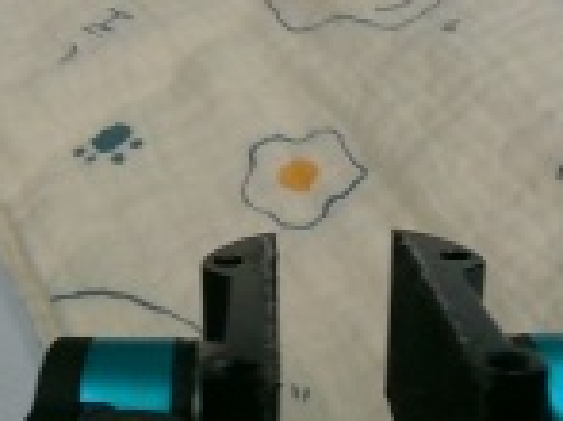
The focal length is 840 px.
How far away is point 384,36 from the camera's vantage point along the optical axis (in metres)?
0.214

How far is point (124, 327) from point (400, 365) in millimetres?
86

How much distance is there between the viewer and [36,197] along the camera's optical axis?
20.3 cm

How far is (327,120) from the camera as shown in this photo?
20.6cm

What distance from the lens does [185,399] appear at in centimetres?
7.7

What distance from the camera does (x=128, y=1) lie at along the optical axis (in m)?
0.249

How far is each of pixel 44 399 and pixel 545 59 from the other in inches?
5.76

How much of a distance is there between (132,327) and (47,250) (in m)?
0.033

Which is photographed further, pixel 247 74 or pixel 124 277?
pixel 247 74

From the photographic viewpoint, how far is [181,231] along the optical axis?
7.43 inches

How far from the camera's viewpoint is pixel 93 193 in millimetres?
201

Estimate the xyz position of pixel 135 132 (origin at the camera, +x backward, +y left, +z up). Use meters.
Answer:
(-0.213, 0.037, 0.020)

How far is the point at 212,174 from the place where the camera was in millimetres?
200

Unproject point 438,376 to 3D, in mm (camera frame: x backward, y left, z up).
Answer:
(-86, -16, -17)

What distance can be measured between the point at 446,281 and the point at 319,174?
0.103 m

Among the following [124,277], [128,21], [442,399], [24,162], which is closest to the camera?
[442,399]

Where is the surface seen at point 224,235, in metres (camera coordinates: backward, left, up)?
(-0.186, 0.013, -0.006)

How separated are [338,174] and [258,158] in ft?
0.067

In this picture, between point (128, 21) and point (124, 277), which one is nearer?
point (124, 277)

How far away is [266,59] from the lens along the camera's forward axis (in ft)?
0.735

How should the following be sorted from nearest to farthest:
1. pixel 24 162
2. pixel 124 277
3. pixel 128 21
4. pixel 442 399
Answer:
pixel 442 399 → pixel 124 277 → pixel 24 162 → pixel 128 21
